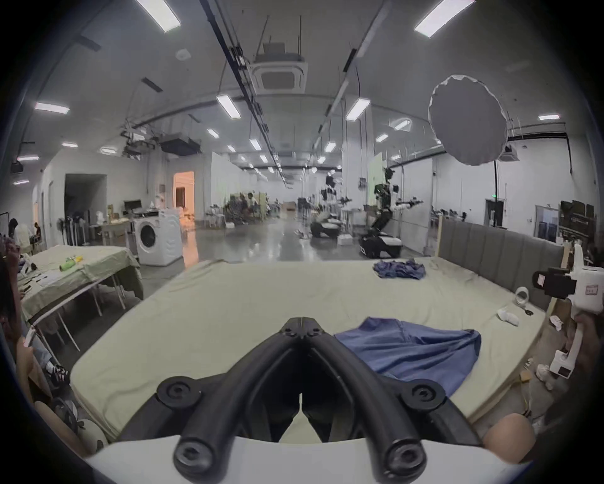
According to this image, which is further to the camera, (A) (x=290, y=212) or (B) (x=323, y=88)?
(A) (x=290, y=212)

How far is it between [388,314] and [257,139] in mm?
8481

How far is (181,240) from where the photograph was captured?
8.507 feet

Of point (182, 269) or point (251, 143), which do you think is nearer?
point (182, 269)

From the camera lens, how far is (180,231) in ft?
8.437

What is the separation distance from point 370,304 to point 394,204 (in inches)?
96.27

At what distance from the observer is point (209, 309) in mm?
592

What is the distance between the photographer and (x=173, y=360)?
321 mm

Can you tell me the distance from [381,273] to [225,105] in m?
4.930

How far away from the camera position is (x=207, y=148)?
6432 millimetres

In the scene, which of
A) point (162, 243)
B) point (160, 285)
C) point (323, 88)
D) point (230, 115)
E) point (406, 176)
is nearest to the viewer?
point (160, 285)

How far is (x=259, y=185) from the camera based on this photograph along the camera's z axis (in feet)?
25.707

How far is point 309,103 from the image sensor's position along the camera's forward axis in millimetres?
5888

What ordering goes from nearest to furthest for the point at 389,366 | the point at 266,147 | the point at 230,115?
the point at 389,366
the point at 230,115
the point at 266,147

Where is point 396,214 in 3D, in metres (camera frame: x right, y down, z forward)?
(2.165, -0.659, 3.731)

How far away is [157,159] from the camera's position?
5.211 meters

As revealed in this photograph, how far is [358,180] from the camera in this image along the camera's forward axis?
20.320 feet

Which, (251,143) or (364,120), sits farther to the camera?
(251,143)

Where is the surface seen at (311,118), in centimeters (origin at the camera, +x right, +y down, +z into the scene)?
(43.5, -556.8, 679.4)

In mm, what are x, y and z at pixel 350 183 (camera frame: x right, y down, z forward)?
(1805, -2216, 6245)

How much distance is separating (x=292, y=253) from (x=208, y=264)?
2.160 metres

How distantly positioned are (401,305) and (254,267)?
84.2 centimetres

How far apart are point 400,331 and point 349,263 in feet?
2.347
